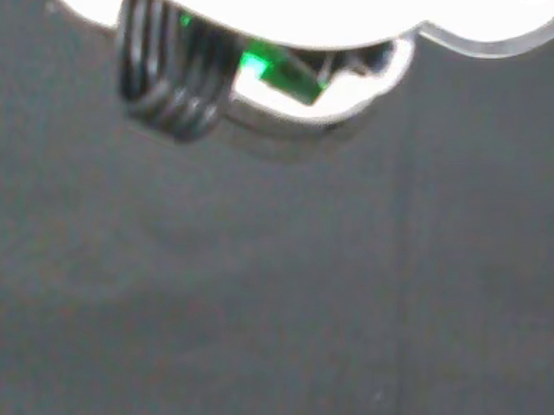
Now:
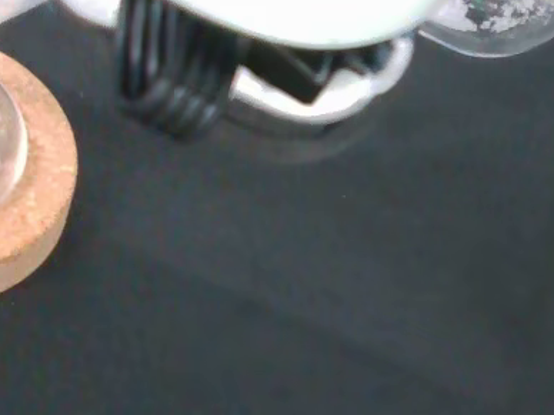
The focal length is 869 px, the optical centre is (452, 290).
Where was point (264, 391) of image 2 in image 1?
out of view
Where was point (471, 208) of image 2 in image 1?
[301, 324]
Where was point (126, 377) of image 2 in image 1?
out of view
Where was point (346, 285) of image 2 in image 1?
out of view
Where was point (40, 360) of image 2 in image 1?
out of view
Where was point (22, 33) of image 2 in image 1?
out of view
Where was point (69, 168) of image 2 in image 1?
out of view
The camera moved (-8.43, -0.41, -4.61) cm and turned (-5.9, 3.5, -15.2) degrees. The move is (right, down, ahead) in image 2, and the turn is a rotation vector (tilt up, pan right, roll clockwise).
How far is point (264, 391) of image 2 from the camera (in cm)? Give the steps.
Same point in image 1: out of view, so can't triangulate
Depth by eye ≈ 30.6 cm
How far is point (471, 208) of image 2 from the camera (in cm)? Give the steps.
Same point in image 1: (301, 324)
Lens distortion: small
Corrected for the turn = (301, 324) rotated by (5.9, -3.5, 15.2) degrees = (254, 187)
Shift in x = 254 − 471 = -217 px
Pixels from centre = 254 − 452 = -198 px
Depth = (focal length × move right − pixels from centre × move ahead) / shift = (869 × (-8.43) − (-198) × (-4.61)) / (-217) = (-7325.67 − 912.78) / (-217) = -8238.45 / (-217) = 38.0 cm
